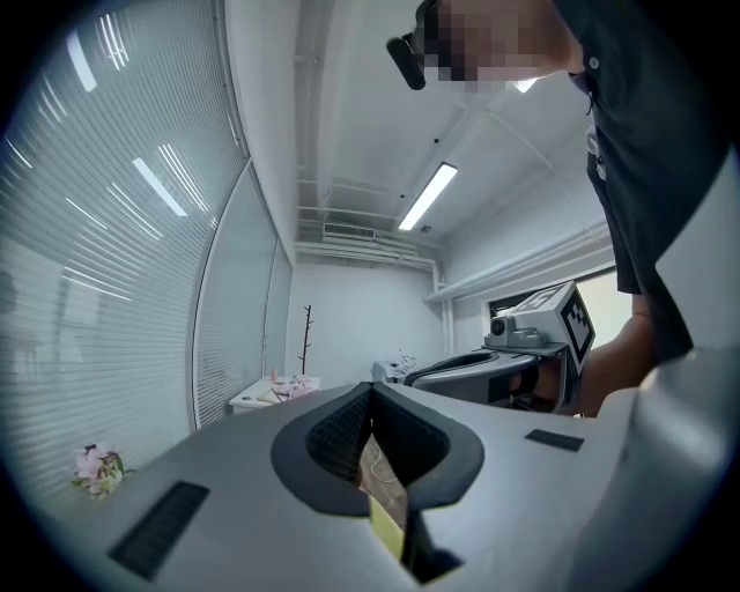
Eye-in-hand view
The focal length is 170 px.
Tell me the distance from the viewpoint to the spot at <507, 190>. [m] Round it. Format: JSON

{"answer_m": 2.0}

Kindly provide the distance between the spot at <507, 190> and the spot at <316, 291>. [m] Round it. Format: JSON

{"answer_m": 3.7}

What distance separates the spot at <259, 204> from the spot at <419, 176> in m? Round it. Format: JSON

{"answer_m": 2.1}

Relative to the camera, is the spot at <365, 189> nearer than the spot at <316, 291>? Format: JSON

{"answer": true}

